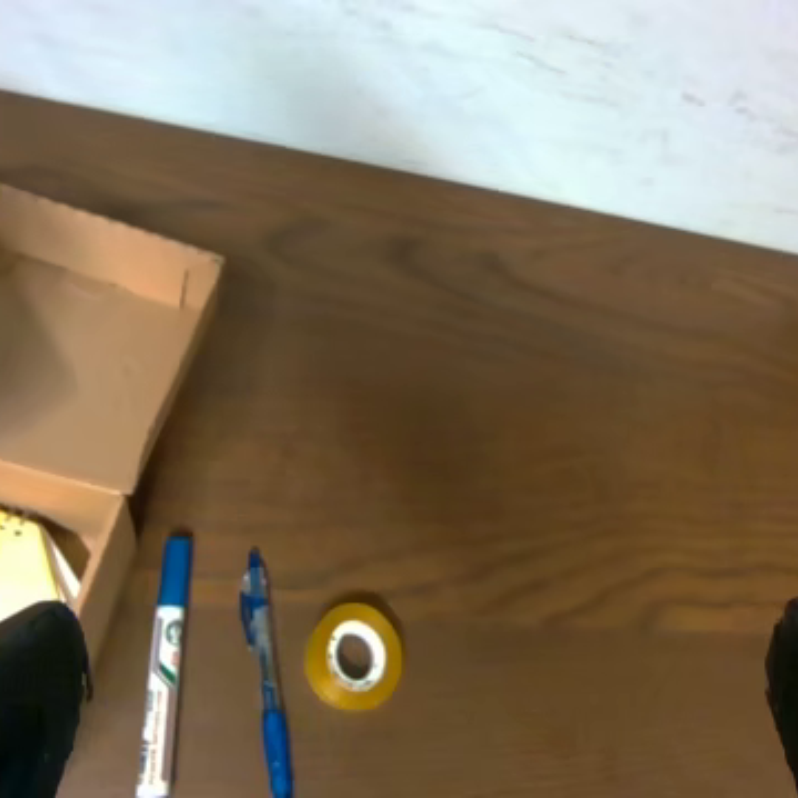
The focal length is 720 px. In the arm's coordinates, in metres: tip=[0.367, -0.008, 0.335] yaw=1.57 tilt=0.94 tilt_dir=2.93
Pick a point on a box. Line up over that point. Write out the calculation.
Box: at (36, 302)
Going straight down, the gripper lands at: (251, 742)
Gap right in the picture ≈ -0.142 m
Gap up in the picture ≈ 0.208 m
Picture right, in the arm's axes = (cos(yaw), sin(yaw)) = (cos(1.57), sin(1.57)) = (0.001, 1.000)
Picture up, in the arm's axes = (-sin(yaw), cos(yaw)) = (-1.000, 0.001)
Move = gap right × picture right + gap up × picture up = -0.142 × (0.001, 1.000) + 0.208 × (-1.000, 0.001) = (-0.208, -0.142) m
Target = tip + move = (0.367, -0.008) + (-0.208, -0.142) = (0.159, -0.150) m
Length of the move = √((-0.208)² + (-0.142)²) = 0.252 m
Lined up to begin with (within 0.02 m)? 0.252 ≥ 0.02, so no
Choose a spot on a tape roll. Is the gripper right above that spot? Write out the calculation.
Tape roll: at (351, 688)
Going straight down, the gripper lands at: (251, 742)
Gap right in the picture ≈ 0.050 m
Gap up in the picture ≈ 0.028 m
Picture right, in the arm's axes = (cos(yaw), sin(yaw)) = (cos(1.57), sin(1.57)) = (0.001, 1.000)
Picture up, in the arm's axes = (-sin(yaw), cos(yaw)) = (-1.000, 0.001)
Move = gap right × picture right + gap up × picture up = 0.050 × (0.001, 1.000) + 0.028 × (-1.000, 0.001) = (-0.028, 0.050) m
Target = tip + move = (0.367, -0.008) + (-0.028, 0.050) = (0.339, 0.042) m
Length of the move = √((-0.028)² + 0.050²) = 0.057 m
Lined up (within 0.02 m)? 0.057 ≥ 0.02, so no
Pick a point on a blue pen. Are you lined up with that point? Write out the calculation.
Blue pen: at (253, 584)
Going straight down, the gripper lands at: (251, 742)
Gap right in the picture ≈ -0.009 m
Gap up in the picture ≈ 0.084 m
Picture right, in the arm's axes = (cos(yaw), sin(yaw)) = (cos(1.57), sin(1.57)) = (0.001, 1.000)
Picture up, in the arm's axes = (-sin(yaw), cos(yaw)) = (-1.000, 0.001)
Move = gap right × picture right + gap up × picture up = -0.009 × (0.001, 1.000) + 0.084 × (-1.000, 0.001) = (-0.084, -0.009) m
Target = tip + move = (0.367, -0.008) + (-0.084, -0.009) = (0.283, -0.017) m
Length of the move = √((-0.084)² + (-0.009)²) = 0.084 m
Lined up (within 0.02 m)? 0.084 ≥ 0.02, so no
